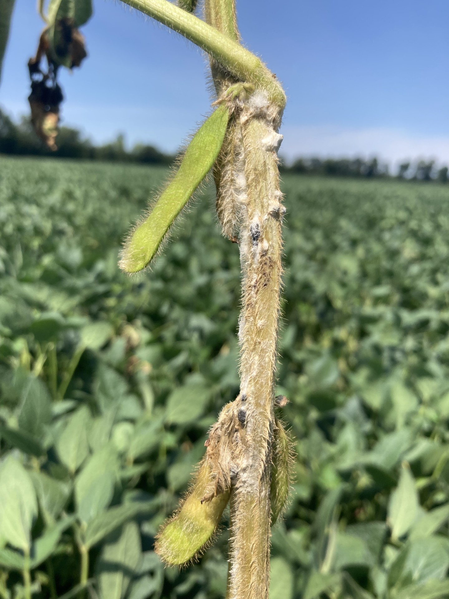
### What's the z-distance of the green soybean pod seen at column 176, row 192 from the camera (cm)? Digits only.
15.5

### How long is the green soybean pod seen at column 176, row 192 please (cm)? Digits only.
4.4

